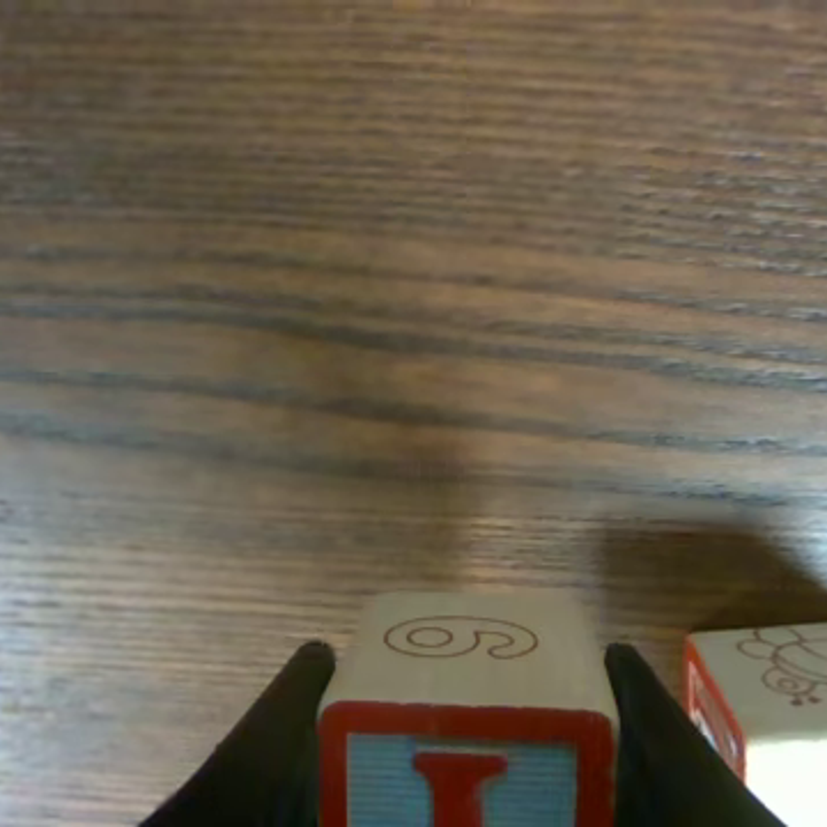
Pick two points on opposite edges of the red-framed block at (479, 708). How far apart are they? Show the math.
Real span ≈ 2.9 cm
Endpoints: (318, 708), (614, 708)
Apparent span = 614 - 318 = 296 px
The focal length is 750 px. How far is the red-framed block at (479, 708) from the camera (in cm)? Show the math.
Depth = focal length × real span / apparent span = 750 × 2.9 / 296 = 7.3 cm
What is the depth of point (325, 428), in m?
0.120
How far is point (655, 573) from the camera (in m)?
0.125
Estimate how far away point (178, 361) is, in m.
0.117
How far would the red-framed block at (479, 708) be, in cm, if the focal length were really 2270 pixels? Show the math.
Depth = focal length × real span / apparent span = 2270 × 2.9 / 296 = 22.2 cm
